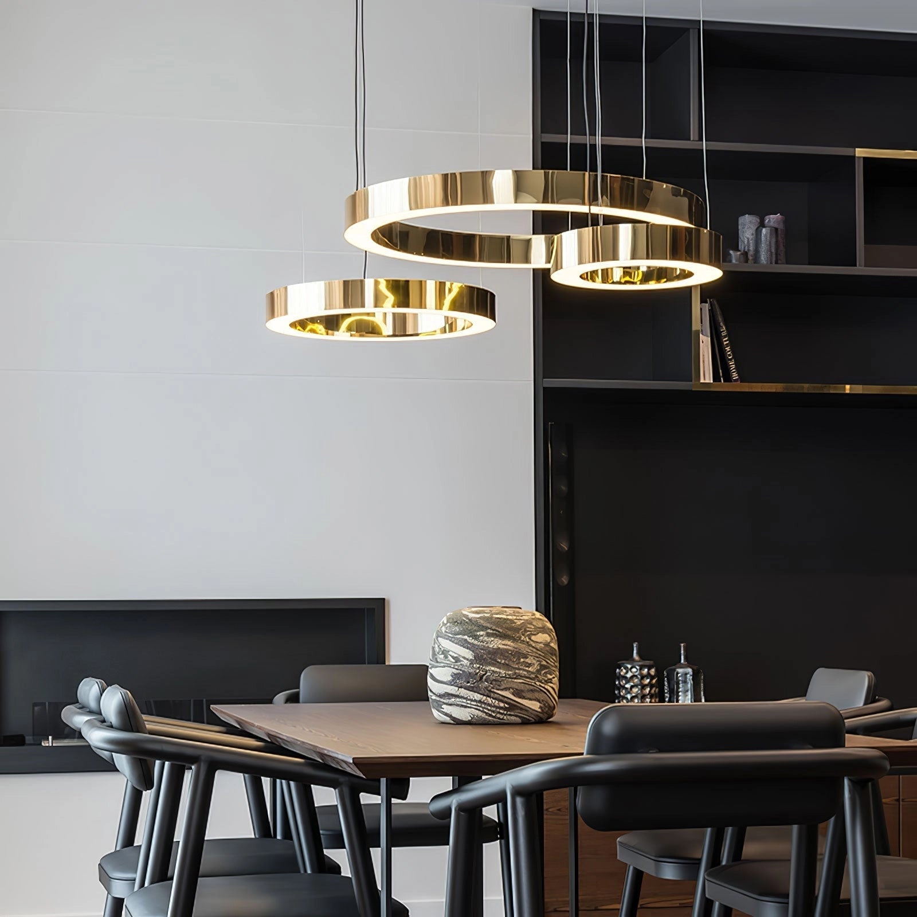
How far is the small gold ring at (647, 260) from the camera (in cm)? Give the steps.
Edge pixels: (552, 256), (721, 256)
True span ~ 34.0 cm
Span in the image = 721 - 552 = 169 px
Focal length ~ 1300 px
Depth = focal length * true span / span in the image = 1300 * 34.0 / 169 = 261.5 cm
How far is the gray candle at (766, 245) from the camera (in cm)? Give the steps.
Edge pixels: (766, 226), (766, 264)
True span ~ 14.1 cm
Span in the image = 264 - 226 = 38 px
Depth = focal length * true span / span in the image = 1300 * 14.1 / 38 = 482.4 cm
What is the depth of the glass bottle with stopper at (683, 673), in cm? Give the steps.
Edge pixels: (683, 642), (683, 702)
True span ~ 21.4 cm
Span in the image = 702 - 642 = 60 px
Depth = focal length * true span / span in the image = 1300 * 21.4 / 60 = 463.7 cm
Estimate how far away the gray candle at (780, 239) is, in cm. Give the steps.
Edge pixels: (774, 214), (777, 263)
True span ~ 18.4 cm
Span in the image = sqrt((777 - 774)**2 + (263 - 214)**2) = 49 px
Depth = focal length * true span / span in the image = 1300 * 18.4 / 49 = 488.2 cm
